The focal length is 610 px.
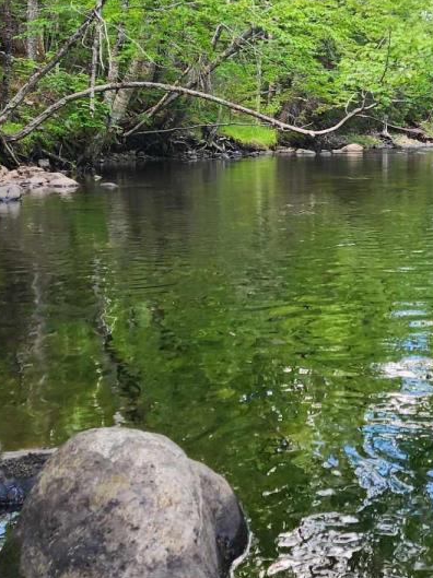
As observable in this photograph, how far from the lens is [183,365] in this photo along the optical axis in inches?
202

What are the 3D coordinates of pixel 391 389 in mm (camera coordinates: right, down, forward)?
(1285, 711, 4478)

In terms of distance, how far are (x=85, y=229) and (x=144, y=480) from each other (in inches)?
344

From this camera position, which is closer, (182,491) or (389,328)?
(182,491)

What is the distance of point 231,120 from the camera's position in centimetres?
2695

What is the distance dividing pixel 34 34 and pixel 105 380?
62.3 ft

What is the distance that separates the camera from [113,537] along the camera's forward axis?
2.60 m

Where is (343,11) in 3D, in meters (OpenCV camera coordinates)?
(4.50, -9.88, 20.36)

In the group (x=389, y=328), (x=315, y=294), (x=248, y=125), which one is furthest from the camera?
(x=248, y=125)

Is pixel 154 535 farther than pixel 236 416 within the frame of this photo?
No

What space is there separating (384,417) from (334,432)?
382 mm

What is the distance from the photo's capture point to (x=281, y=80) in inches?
1438

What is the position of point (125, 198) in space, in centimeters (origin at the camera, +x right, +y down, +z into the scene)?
(-216, -227, 1508)

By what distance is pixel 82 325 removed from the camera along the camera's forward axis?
621 cm

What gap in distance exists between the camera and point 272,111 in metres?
35.0

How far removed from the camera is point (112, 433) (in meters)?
2.96

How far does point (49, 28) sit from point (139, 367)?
65.1 feet

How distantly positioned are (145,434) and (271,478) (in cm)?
92

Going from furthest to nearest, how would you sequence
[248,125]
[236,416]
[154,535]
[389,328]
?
[248,125]
[389,328]
[236,416]
[154,535]

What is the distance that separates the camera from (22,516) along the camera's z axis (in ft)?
9.36

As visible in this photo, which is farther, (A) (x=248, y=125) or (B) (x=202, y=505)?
(A) (x=248, y=125)

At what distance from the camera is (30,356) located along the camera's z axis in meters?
5.46

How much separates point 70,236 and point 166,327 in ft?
16.3
